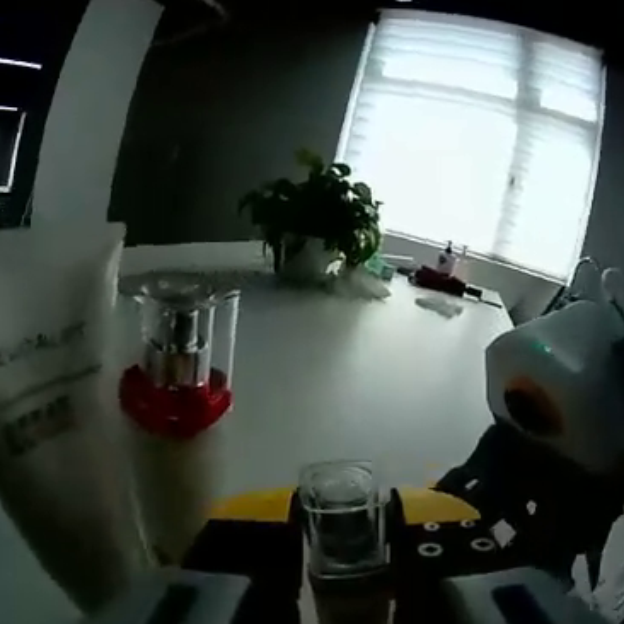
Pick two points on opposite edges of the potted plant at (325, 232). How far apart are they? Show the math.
True span ≈ 31.2 cm
Edges: (280, 179), (354, 267)
Span in pixels = sqrt((354 - 280)^2 + (267 - 179)^2) = 115 px
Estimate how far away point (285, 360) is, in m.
0.464
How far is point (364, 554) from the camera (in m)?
0.094
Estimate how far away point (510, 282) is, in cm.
220.1
